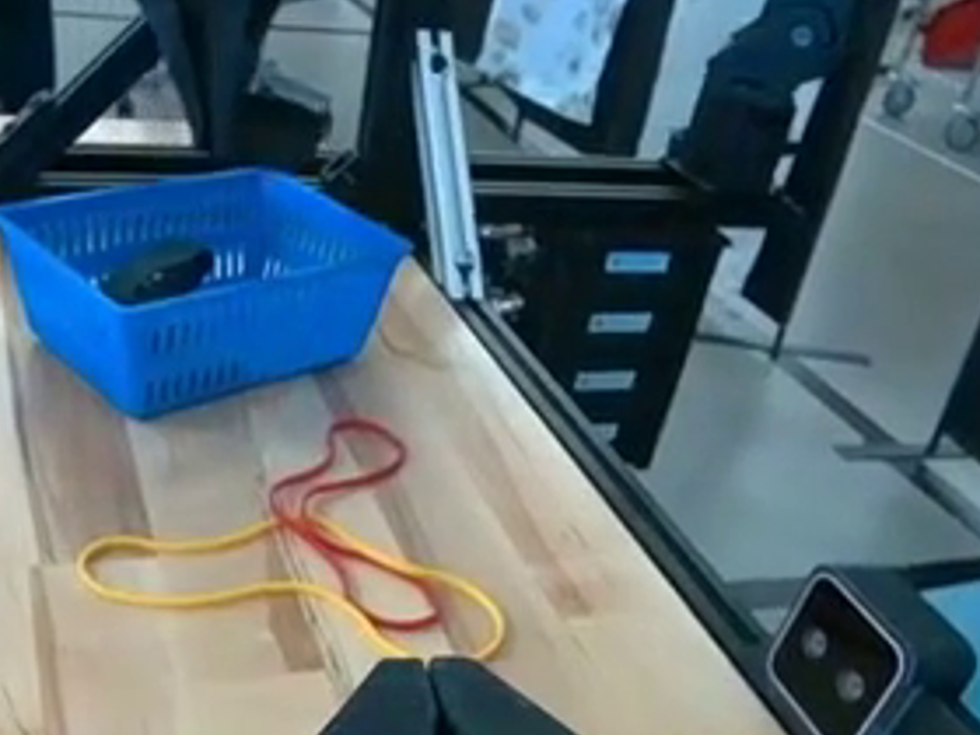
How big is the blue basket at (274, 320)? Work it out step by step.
True span ≈ 16.1 cm
Opposite edges: (31, 318), (401, 260)
Apparent span = √((401 - 31)² + (318 - 260)²) = 375 px
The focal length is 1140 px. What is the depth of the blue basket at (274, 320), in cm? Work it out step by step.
Depth = focal length · true span / apparent span = 1140 · 16.1 / 375 = 48.9 cm
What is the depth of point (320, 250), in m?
0.55
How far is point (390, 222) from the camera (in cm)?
66.3
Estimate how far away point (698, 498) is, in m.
2.00
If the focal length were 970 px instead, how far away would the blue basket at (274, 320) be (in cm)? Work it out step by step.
Depth = focal length · true span / apparent span = 970 · 16.1 / 375 = 41.6 cm
